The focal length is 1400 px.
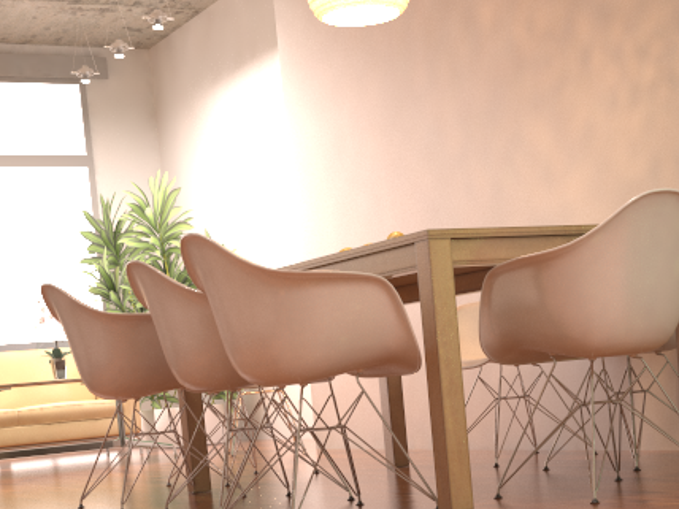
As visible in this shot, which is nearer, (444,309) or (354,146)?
(444,309)

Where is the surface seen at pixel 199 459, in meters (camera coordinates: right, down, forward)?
(-0.54, 0.78, 5.32)

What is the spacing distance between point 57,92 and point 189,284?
85.4 inches

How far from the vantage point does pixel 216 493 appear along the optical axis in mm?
5561

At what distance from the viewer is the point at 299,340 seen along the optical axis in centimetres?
396

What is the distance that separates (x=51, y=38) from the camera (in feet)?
39.6

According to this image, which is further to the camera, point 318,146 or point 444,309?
point 318,146

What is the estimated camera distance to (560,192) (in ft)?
20.7

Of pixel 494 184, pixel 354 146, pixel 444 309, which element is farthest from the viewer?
pixel 354 146

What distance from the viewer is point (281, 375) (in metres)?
4.01

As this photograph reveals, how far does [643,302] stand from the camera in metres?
3.99

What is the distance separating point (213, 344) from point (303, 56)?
4140mm

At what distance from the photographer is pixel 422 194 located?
7348mm

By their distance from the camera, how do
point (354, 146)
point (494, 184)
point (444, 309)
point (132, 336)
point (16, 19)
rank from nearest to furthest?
point (444, 309) → point (132, 336) → point (494, 184) → point (354, 146) → point (16, 19)

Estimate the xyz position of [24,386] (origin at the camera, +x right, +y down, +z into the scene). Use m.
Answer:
(-1.90, 0.80, 8.57)

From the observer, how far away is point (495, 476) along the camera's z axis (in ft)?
16.9

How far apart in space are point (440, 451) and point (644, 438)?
6.85 ft

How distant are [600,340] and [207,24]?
7.99 metres

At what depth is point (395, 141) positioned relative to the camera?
7574 millimetres

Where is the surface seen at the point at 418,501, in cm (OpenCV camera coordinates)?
(25, 78, 440)

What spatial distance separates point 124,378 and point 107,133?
24.5ft

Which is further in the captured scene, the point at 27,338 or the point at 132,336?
the point at 27,338

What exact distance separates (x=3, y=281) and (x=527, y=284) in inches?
332
